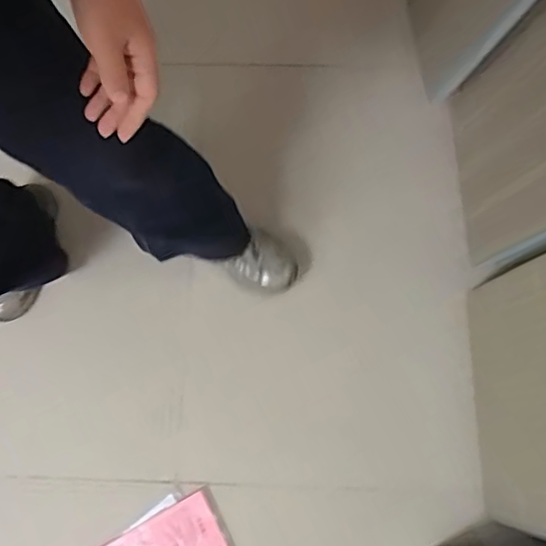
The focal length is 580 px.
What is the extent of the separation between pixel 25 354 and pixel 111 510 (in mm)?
306

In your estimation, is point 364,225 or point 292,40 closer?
point 364,225

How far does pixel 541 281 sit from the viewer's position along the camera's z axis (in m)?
0.845

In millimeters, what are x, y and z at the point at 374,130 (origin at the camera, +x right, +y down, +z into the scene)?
(236, -332, 1337)

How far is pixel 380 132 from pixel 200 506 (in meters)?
0.863

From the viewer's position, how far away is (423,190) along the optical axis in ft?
3.984

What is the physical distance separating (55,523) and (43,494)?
0.166ft

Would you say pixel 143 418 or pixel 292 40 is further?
pixel 292 40

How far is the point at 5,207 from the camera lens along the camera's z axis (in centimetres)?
89.7

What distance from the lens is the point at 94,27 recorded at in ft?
1.333

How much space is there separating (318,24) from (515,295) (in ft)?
4.715

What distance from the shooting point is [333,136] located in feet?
4.695

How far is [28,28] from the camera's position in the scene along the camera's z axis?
1.679 feet

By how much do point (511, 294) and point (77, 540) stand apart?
787mm

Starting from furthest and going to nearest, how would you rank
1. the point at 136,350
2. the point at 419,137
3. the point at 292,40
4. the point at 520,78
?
1. the point at 292,40
2. the point at 419,137
3. the point at 136,350
4. the point at 520,78

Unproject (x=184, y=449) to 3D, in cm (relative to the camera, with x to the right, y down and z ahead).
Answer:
(-14.7, 29.1, 98.5)

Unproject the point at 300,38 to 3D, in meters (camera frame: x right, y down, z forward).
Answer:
(0.095, -0.809, 1.956)

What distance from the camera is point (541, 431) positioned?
828 mm

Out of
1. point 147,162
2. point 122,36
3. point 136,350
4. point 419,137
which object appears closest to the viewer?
point 122,36

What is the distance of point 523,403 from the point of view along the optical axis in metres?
0.870

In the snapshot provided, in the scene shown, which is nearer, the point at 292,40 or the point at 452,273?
the point at 452,273

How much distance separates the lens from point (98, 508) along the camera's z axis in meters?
0.968

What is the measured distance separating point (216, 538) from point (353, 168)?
2.742ft
